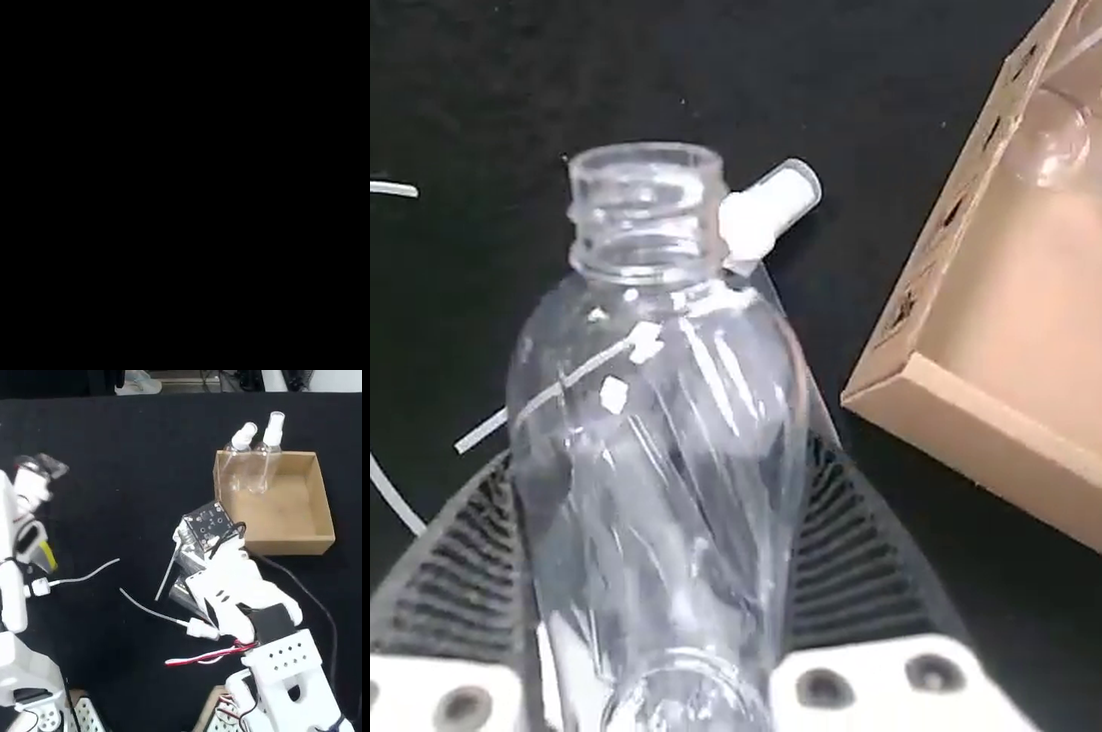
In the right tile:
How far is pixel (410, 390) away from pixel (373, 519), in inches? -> approximately 1.5 in
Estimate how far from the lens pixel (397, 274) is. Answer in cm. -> approximately 20.8 cm
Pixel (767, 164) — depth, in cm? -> approximately 22.7 cm
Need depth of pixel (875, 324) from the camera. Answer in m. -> approximately 0.222 m
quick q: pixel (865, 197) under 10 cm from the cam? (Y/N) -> N
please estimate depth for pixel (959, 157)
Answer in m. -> approximately 0.236 m
